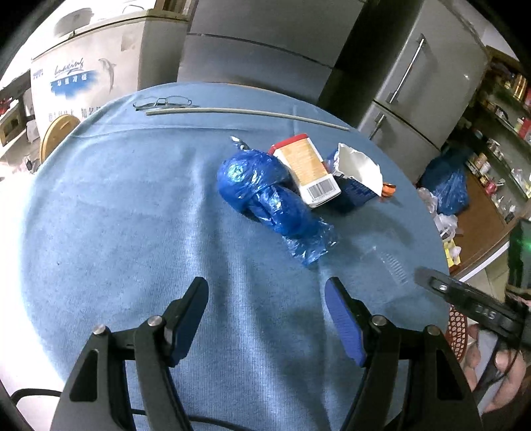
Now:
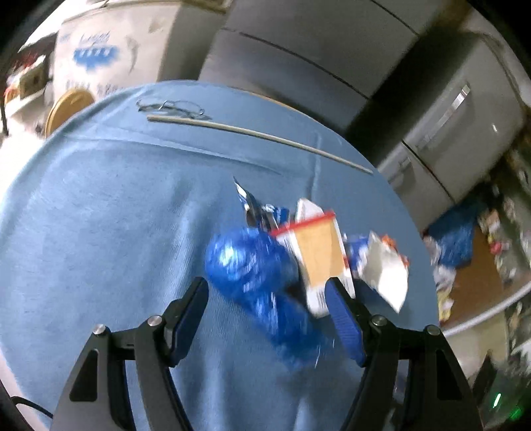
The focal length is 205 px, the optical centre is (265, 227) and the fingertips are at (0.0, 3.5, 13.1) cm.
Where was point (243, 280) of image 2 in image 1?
[248, 179]
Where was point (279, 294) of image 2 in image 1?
[278, 186]
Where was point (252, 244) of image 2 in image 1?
[250, 156]
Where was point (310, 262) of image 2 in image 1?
[297, 168]
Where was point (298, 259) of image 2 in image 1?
[287, 166]
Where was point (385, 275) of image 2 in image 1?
[361, 173]
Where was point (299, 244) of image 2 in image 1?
[286, 157]
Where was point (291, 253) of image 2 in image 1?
[281, 162]
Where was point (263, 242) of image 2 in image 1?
[258, 154]
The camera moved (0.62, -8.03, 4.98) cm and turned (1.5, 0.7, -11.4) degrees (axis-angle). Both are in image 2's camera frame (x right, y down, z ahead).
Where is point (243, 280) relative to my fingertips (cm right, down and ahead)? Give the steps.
Match in image 1: (248, 179)
Lens distortion: small
Without the rotation = (248, 179) rotated by (-1.5, -0.7, 11.4) degrees = (255, 182)
Shift in y = 182 - 280 = -98 px
Pixels from centre = 182 - 227 = -45 px
Depth = (focal length × move down - pixels from centre × move ahead) / shift = (205 × (-8.03) - (-45) × 4.98) / (-98) = (-1646.15 - (-224.1)) / (-98) = -1422.05 / (-98) = 14.5 cm
Right of the camera = (x - centre x) × depth / focal length = (243 - 265) × 14.5 / 205 = -1.6 cm
Down from the camera = (y - centre y) × depth / focal length = (280 - 227) × 14.5 / 205 = 3.7 cm
From the fingertips = (right, down, depth) - fingertips = (-1.6, 3.7, 14.5) - (0.0, 3.5, 13.1) = (-1.6, 0.2, 1.4) cm
Between the fingers? maybe
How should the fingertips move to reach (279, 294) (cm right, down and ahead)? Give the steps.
Match in image 1: (278, 186)
Lens distortion: small
Without the rotation = (278, 186) rotated by (-1.5, -0.7, 11.4) degrees = (283, 195)
Shift in y = 195 - 294 = -99 px
Pixels from centre = 195 - 227 = -32 px
Depth = (focal length × move down - pixels from centre × move ahead) / shift = (205 × (-8.03) - (-32) × 4.98) / (-99) = (-1646.15 - (-159.36)) / (-99) = -1486.79 / (-99) = 15.0 cm
Right of the camera ≈ 1.1 cm
Down from the camera ≈ 5.2 cm
From the fingertips = (right, down, depth) - fingertips = (1.1, 5.2, 15.0) - (0.0, 3.5, 13.1) = (1.1, 1.7, 1.9) cm
Between the fingers? no
